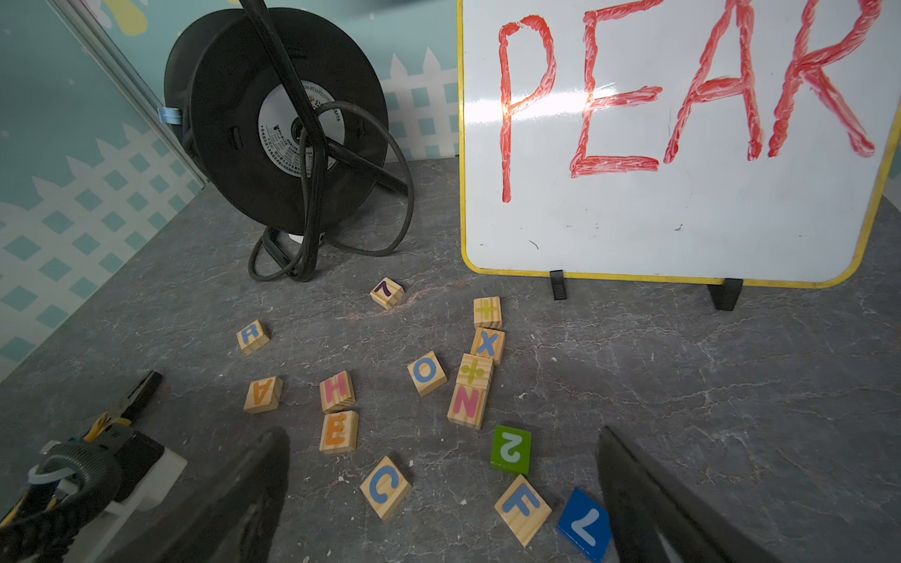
the block @ (521, 507) vertical alignment error from the tool axis, hand camera = Down 16 centimeters
axial distance tip to the block @ (521, 507) = 7 centimeters
the block @ (521, 507) horizontal side vs hand = Right
